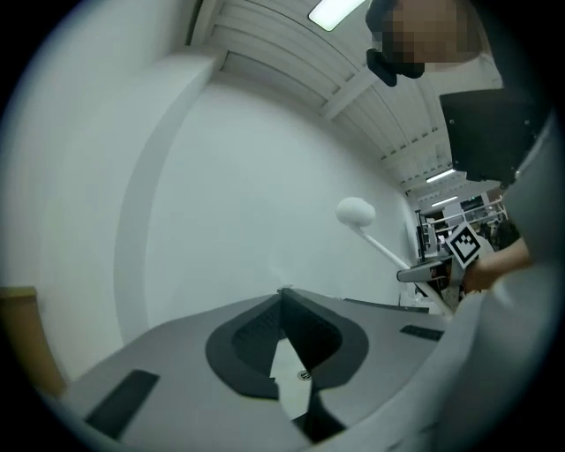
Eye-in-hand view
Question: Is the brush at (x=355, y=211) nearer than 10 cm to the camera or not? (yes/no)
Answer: no

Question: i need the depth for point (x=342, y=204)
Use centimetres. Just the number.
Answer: 33.2

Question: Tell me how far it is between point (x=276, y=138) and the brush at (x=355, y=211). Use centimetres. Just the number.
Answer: 79.7

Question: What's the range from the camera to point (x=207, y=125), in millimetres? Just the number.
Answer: 573

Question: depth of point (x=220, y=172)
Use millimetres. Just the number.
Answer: 584

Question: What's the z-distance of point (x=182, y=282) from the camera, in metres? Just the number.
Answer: 0.424

